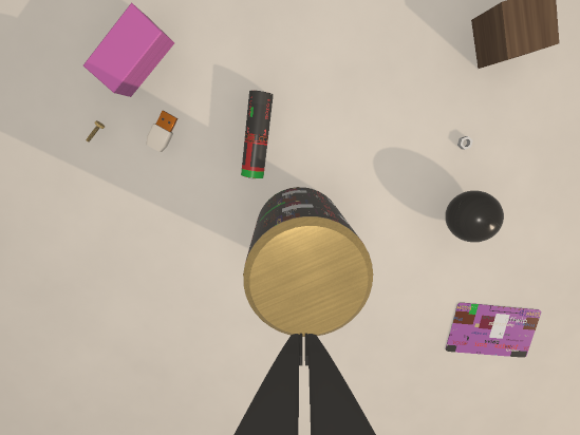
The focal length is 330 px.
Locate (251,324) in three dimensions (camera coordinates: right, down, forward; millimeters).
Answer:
(-36, 101, 312)

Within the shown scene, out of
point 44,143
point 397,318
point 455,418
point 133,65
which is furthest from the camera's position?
point 455,418

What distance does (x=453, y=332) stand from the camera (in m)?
0.319

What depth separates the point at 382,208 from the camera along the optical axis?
0.944ft

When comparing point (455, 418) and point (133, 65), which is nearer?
point (133, 65)

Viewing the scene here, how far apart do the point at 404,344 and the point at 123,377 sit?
275 millimetres

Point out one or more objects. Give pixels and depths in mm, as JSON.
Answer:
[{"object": "can", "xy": [305, 265], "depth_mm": 181}, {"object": "battery", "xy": [257, 134], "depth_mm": 252}, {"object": "cube", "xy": [516, 27], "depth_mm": 221}, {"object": "bolt", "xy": [95, 130], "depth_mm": 262}, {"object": "ball", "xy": [474, 216], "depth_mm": 250}, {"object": "block", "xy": [129, 52], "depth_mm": 227}]

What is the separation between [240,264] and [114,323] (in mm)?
130

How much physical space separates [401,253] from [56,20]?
32.9cm

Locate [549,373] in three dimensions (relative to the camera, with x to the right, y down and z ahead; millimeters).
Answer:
(270, 162, 335)

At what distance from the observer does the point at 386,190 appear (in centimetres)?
28.4

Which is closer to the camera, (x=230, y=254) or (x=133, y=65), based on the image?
(x=133, y=65)

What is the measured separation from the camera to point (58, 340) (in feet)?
1.020

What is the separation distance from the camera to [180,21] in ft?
0.815

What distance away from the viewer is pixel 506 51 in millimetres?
225

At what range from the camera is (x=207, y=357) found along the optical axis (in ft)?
1.048

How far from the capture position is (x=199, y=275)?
29.8 cm

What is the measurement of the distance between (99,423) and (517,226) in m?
0.445
